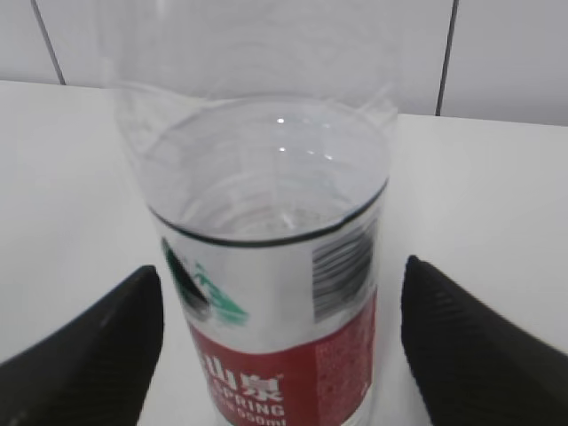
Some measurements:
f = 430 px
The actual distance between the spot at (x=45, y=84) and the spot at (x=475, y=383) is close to 56.1 cm.
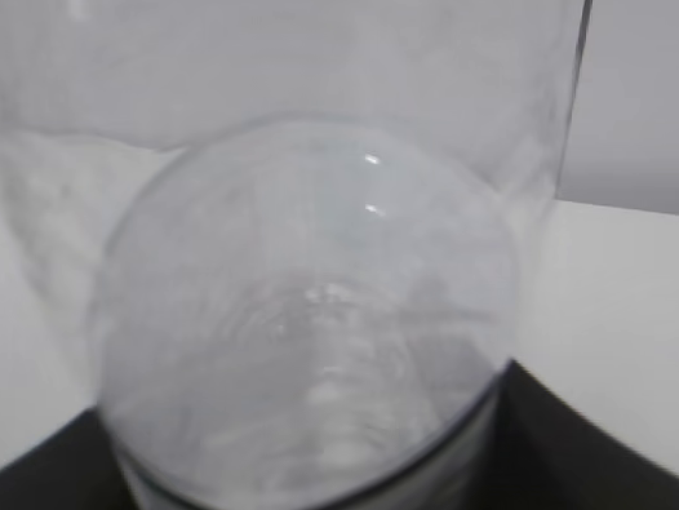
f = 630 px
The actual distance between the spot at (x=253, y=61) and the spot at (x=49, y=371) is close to 20.5 cm.
